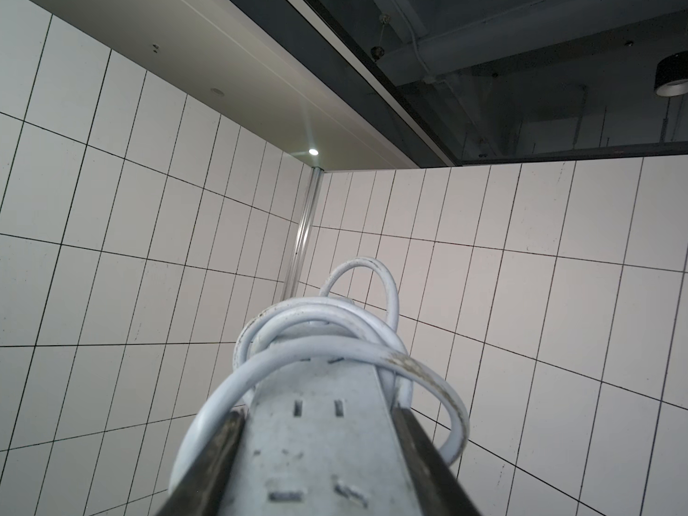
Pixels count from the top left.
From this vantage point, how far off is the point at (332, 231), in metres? 0.874 metres
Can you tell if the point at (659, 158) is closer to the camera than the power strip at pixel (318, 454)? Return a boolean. false
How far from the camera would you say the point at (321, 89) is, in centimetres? 255.1 centimetres
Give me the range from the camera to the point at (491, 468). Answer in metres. 0.544 metres
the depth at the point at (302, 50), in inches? 91.9 inches
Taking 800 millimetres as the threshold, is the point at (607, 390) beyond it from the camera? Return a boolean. false
